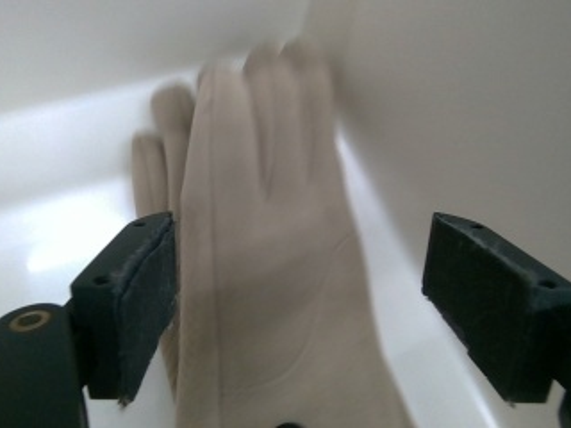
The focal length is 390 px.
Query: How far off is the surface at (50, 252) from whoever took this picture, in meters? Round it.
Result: ~0.17 meters
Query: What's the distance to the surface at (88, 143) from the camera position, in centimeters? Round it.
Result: ~19 centimeters
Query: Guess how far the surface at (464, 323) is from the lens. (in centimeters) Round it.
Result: ~9 centimeters
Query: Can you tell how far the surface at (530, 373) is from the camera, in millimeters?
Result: ~77 millimeters
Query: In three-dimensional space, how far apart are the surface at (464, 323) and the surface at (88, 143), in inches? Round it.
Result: ~7 inches
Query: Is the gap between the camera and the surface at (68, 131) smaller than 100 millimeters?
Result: No
